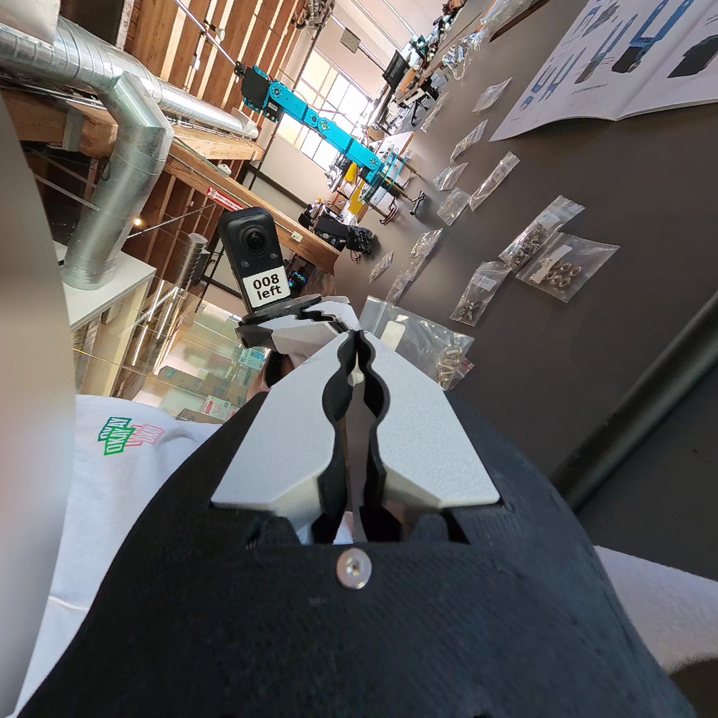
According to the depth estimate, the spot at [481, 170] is 0.38 meters from the camera.
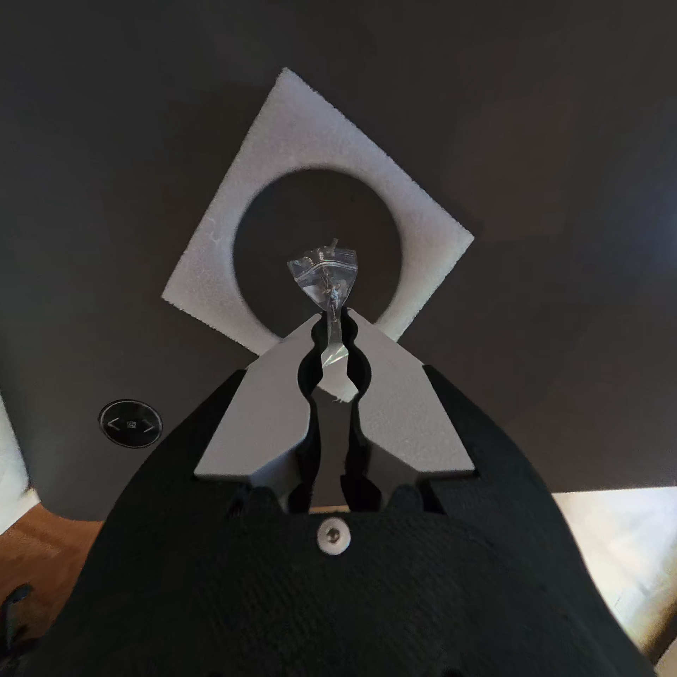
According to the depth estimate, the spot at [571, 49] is 0.14 meters from the camera.
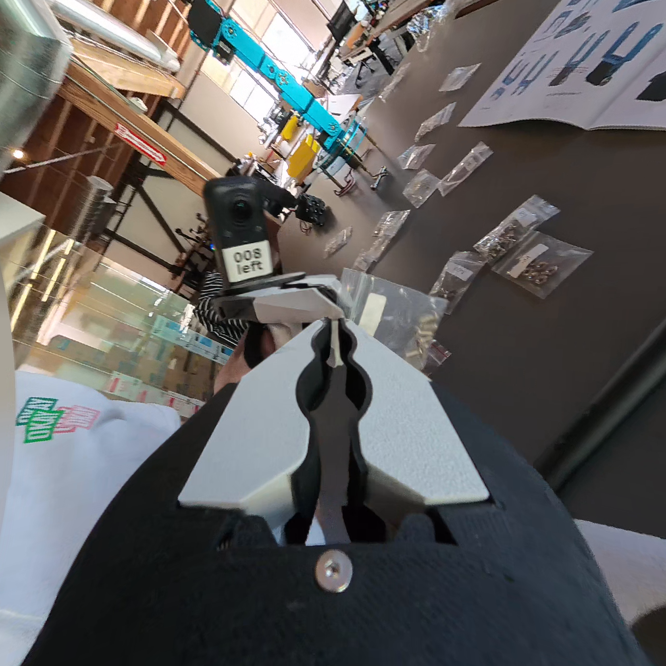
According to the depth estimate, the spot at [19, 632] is 0.17 meters from the camera.
